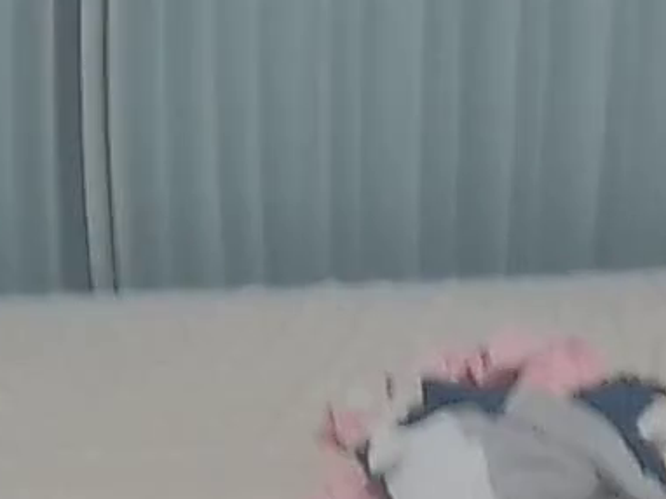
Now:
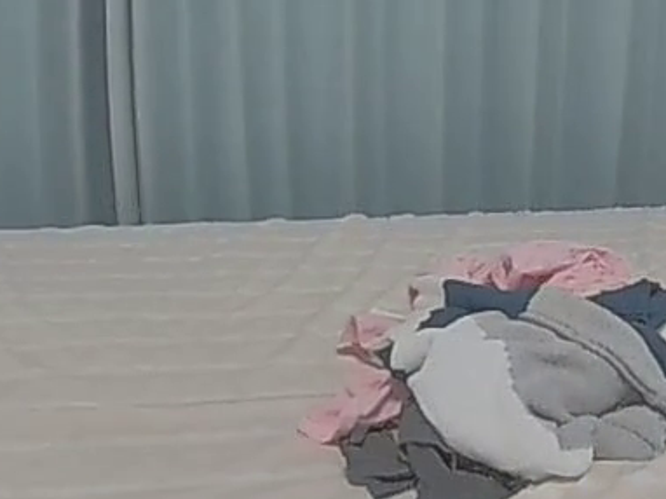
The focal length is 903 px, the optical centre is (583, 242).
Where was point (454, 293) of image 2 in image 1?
[431, 390]
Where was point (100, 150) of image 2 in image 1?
[74, 213]
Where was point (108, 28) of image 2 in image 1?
[84, 95]
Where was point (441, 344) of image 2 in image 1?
[419, 445]
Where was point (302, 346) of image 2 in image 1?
[279, 435]
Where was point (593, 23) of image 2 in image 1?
[570, 88]
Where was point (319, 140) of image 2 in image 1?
[296, 207]
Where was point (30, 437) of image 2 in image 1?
out of view
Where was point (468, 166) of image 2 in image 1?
[444, 232]
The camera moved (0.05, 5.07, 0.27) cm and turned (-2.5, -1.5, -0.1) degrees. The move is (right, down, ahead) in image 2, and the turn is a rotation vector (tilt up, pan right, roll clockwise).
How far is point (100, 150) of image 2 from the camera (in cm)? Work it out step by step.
Same point in image 1: (74, 213)
Lens distortion: too large to triangulate
Depth by eye ≈ 145.2 cm
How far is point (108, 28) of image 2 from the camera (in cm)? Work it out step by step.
Same point in image 1: (84, 95)
Lens distortion: too large to triangulate
Depth by eye ≈ 138.7 cm
